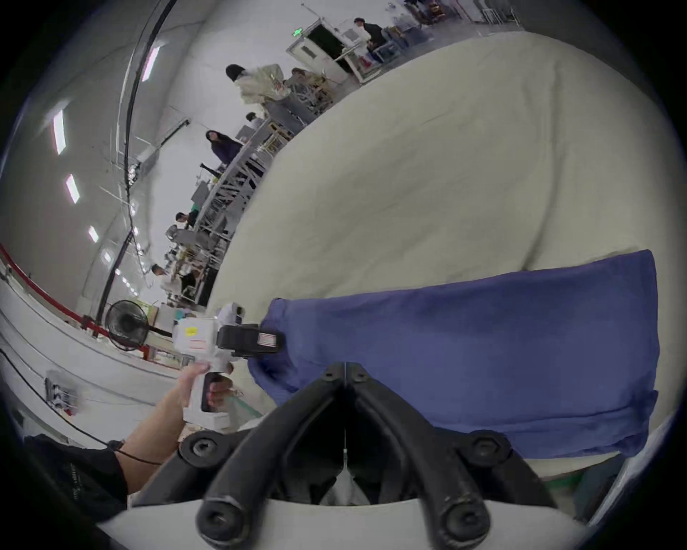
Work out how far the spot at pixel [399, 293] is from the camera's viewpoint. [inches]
Around 9.4 inches.
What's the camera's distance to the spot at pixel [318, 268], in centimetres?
Close to 38.2 centimetres.
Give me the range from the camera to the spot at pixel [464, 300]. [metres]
Somewhere near 0.188 metres.
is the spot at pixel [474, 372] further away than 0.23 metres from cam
No.
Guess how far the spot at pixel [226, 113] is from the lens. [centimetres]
Estimated at 512.0 centimetres.
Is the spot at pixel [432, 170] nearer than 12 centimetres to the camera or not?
No.
